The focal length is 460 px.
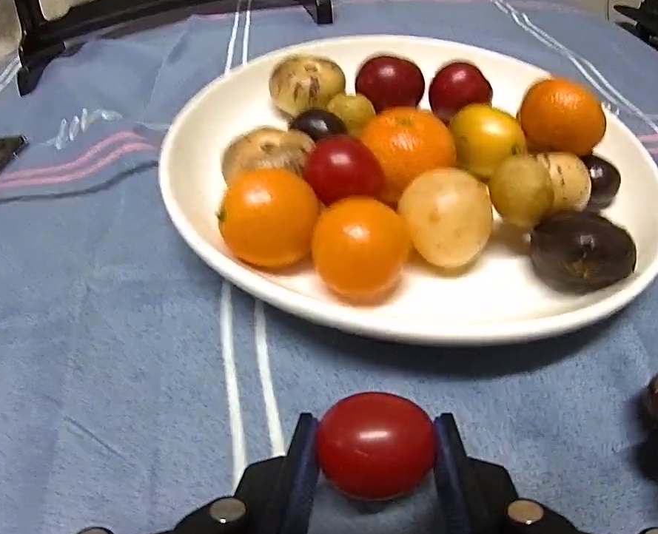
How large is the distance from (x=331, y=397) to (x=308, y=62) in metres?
0.196

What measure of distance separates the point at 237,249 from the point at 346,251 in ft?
0.132

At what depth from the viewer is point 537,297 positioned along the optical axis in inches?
6.61

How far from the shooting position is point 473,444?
0.134 metres

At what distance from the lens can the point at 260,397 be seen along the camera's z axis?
0.149m

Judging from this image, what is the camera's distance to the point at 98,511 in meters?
0.119

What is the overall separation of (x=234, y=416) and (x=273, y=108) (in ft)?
0.627

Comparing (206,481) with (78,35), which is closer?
(206,481)

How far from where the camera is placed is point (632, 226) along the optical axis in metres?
0.182

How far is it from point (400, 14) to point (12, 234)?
41.8cm

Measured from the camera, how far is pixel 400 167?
186 millimetres

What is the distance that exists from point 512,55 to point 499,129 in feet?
0.715

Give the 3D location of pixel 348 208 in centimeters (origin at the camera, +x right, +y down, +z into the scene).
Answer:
(0.7, -2.1, 15.8)

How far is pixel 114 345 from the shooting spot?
16.4 centimetres

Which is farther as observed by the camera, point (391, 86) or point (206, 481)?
point (391, 86)

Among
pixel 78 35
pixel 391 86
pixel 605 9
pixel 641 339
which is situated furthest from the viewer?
pixel 605 9

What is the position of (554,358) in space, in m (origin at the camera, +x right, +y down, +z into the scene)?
(0.085, 0.034, 0.154)

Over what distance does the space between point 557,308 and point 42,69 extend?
55.6cm

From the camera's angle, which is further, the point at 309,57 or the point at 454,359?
the point at 309,57

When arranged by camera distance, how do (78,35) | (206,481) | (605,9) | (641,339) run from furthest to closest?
(605,9) > (78,35) > (641,339) > (206,481)

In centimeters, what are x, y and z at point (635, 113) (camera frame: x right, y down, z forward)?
(23.9, -13.0, 28.9)

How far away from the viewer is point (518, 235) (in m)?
0.194

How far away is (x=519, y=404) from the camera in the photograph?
0.143 meters
